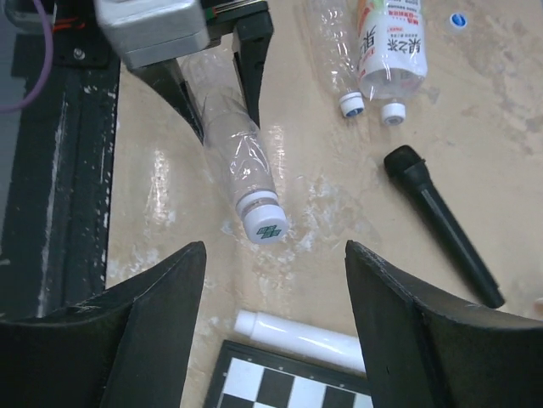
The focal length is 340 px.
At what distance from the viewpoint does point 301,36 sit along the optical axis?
0.500 meters

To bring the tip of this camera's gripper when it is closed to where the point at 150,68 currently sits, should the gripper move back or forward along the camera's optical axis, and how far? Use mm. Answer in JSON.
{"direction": "forward", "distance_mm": 53}

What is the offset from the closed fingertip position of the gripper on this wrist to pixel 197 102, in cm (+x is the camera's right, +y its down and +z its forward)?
(-6.5, -10.5, 12.4)

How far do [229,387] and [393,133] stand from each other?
389mm

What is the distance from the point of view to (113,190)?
1.336 ft

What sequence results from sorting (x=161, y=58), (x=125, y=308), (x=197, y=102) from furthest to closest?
(x=197, y=102)
(x=161, y=58)
(x=125, y=308)

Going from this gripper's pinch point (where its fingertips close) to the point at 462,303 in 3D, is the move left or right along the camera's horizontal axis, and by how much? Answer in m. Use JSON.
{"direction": "right", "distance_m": 0.045}

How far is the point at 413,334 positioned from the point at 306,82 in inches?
18.05

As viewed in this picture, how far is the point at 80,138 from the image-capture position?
41.4 centimetres

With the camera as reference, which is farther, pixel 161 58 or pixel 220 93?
pixel 220 93

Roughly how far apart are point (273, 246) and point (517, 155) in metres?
0.397

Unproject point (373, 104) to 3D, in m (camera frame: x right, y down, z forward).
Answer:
(0.139, -0.153, 0.486)

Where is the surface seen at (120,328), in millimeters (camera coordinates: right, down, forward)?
(-34, 25, 70)

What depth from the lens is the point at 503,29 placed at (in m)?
0.558

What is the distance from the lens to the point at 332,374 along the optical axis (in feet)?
1.203

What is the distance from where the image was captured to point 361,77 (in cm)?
44.5

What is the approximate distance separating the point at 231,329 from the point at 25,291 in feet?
0.750

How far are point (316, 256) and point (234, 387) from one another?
0.174 metres

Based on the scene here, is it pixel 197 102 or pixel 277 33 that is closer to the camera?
pixel 197 102

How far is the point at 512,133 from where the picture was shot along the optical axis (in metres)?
0.506

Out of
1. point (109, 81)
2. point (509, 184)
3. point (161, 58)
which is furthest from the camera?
point (509, 184)

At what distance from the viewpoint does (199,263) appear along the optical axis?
0.457ft

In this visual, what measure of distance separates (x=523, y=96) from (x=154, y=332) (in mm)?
646

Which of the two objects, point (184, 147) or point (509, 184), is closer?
point (184, 147)

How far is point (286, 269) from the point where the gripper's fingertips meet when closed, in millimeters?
267

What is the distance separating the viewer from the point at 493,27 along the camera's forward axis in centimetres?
55.6

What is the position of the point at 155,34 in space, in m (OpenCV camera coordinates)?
(-0.052, -0.075, 0.141)
